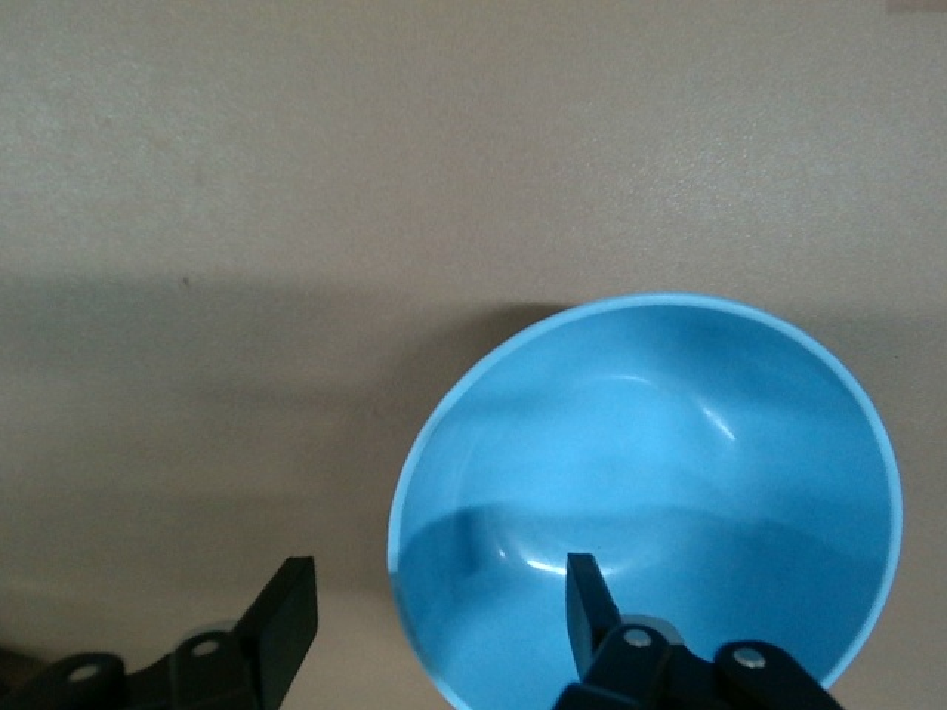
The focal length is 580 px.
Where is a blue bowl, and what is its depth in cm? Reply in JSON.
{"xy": [645, 505], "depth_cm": 19.8}
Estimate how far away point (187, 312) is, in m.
0.19
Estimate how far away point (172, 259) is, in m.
0.18
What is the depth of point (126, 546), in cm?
20.2
